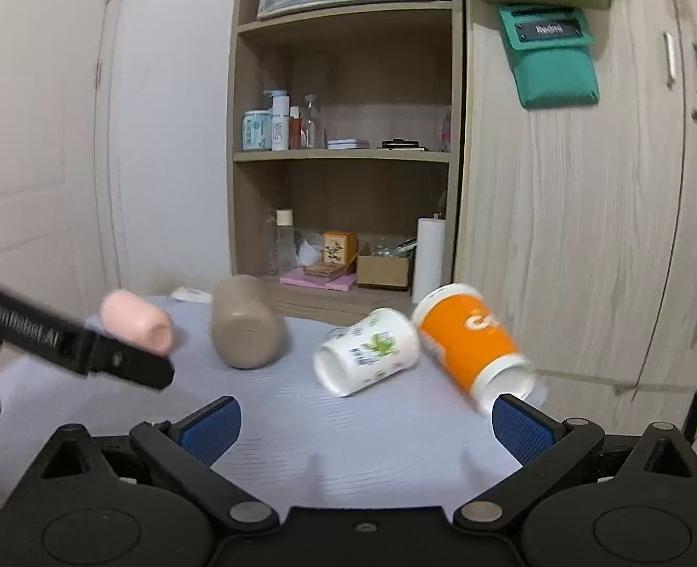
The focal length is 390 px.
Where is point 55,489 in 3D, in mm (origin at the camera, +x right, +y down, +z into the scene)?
(-56, 37, 50)

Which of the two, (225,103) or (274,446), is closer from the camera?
(274,446)

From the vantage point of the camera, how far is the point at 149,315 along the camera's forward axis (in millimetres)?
388

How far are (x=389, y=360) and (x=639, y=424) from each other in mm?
614

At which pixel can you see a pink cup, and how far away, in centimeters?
(139, 322), 38.3 centimeters

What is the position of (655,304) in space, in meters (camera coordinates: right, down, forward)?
(0.523, 0.027, 0.516)

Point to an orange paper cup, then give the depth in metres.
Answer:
(470, 346), 0.339 metres

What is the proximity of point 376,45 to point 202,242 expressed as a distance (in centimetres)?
86.7

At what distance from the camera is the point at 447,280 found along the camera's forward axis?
0.72 m

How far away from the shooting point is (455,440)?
289 mm

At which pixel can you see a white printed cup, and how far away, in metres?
(367, 351), 0.339 metres

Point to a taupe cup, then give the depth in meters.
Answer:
(247,330), 0.371 meters

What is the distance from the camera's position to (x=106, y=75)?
1.16 meters

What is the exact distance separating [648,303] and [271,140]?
80.2 centimetres

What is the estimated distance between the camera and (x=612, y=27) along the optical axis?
0.42 m

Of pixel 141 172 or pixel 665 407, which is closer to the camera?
pixel 665 407

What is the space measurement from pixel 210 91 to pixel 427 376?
3.908 ft

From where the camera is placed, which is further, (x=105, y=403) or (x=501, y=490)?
(x=105, y=403)

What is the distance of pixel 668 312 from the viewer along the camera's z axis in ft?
1.67

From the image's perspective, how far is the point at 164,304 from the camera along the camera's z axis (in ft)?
1.82

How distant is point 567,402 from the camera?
620 mm
